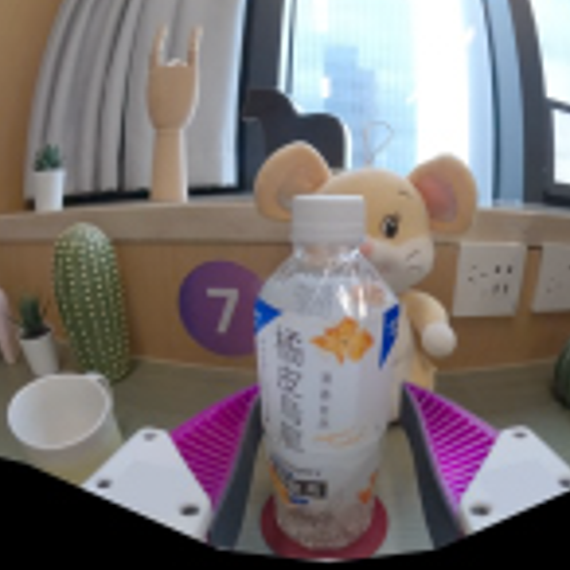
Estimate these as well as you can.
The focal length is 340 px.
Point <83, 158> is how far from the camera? Maybe 62.1 cm.
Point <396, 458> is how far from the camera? Maybe 25.9 cm.
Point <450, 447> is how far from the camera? Maybe 9.3 cm.
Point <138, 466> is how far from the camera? Maybe 8.5 cm.
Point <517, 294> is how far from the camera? Maybe 33.7 cm.
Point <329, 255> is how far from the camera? Maybe 13.0 cm.
